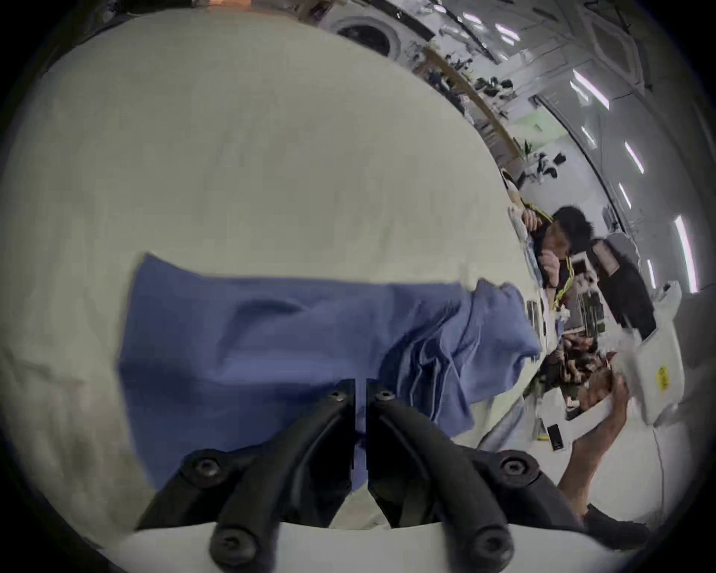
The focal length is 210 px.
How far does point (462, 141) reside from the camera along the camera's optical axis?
1.564 feet

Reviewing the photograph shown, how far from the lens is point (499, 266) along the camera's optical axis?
33.8cm

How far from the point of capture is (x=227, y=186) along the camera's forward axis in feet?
0.367

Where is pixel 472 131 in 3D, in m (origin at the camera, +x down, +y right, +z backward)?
(-0.727, 0.535, -0.727)

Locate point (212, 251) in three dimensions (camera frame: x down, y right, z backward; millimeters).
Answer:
(-20, -83, -101)

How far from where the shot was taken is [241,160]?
12.0 centimetres

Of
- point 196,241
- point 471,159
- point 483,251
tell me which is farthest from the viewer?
point 471,159

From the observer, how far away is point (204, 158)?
0.104m

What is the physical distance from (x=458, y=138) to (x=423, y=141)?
0.294 m

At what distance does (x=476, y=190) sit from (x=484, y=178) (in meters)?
0.162

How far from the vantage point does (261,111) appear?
5.31 inches

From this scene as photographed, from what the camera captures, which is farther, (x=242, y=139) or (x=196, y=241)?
(x=242, y=139)

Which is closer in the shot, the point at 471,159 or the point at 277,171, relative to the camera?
the point at 277,171

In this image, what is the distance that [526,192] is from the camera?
9.943ft

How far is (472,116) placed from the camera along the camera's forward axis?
299.6 cm

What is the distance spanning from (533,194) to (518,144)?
1.154 m

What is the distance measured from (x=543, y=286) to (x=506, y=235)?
390 mm

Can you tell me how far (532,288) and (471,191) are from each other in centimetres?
37.6

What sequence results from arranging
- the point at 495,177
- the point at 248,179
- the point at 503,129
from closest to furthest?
1. the point at 248,179
2. the point at 495,177
3. the point at 503,129

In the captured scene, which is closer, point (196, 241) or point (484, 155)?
point (196, 241)

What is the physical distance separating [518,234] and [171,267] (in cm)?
77.4

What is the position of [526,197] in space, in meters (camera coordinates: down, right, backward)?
(-1.821, 3.400, -3.171)

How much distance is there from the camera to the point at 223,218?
0.353ft
